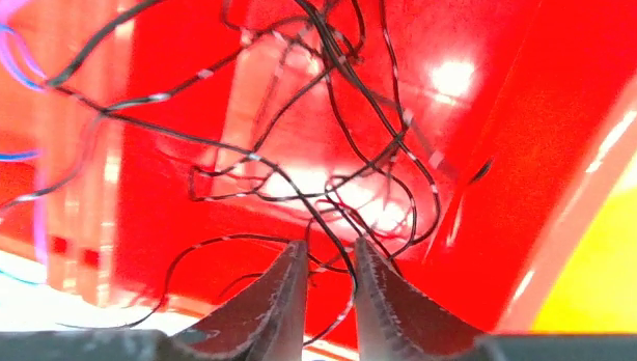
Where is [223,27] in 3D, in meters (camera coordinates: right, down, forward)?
(-0.032, -0.052, 0.153)

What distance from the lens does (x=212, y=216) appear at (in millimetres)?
193

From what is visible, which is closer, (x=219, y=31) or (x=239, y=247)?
(x=219, y=31)

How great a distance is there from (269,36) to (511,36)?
0.282ft

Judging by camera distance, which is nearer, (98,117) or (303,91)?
(98,117)

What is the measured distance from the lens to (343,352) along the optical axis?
0.170m

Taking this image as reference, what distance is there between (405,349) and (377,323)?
2.4 centimetres

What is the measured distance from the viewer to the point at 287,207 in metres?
0.192

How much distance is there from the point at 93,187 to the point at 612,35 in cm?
12.6

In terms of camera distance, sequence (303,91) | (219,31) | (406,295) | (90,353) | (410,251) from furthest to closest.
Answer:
1. (410,251)
2. (303,91)
3. (219,31)
4. (406,295)
5. (90,353)

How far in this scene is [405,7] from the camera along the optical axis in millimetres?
156

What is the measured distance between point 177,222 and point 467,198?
0.107 m

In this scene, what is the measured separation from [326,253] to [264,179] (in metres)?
0.042

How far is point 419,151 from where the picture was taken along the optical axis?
0.573ft

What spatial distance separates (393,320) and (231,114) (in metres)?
0.120

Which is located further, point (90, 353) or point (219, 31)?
point (219, 31)

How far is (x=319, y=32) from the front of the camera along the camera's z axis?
0.534 feet

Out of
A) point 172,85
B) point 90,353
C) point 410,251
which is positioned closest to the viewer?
point 90,353

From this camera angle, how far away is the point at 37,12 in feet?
0.568

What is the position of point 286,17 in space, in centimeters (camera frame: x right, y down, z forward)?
(-1.2, -5.9, 16.2)

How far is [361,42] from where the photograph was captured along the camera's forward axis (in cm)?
16.2

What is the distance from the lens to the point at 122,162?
0.365 feet

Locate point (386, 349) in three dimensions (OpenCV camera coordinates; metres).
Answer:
(0.010, 0.026, 0.069)
